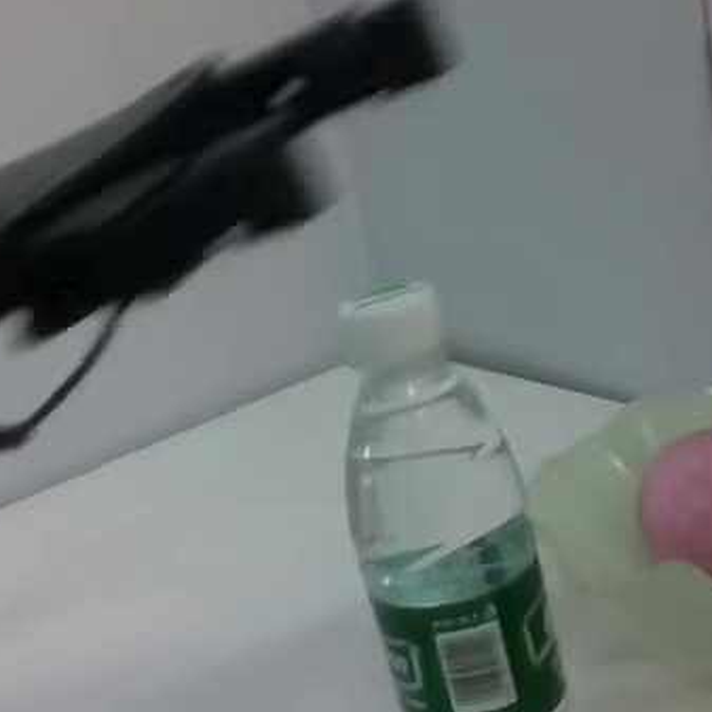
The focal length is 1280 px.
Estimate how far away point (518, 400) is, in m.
0.813
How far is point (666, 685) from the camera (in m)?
0.483
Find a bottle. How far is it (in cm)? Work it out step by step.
Pixel: (440, 527)
Edge pixels: (363, 566), (530, 529)
Apparent size = sqrt((530 - 363)**2 + (566 - 529)**2) = 171 px
Real size ~ 5.6 cm
Distance = focal length * real size / apparent size = 1280 * 5.6 / 171 = 41.9 cm
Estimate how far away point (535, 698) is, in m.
0.426
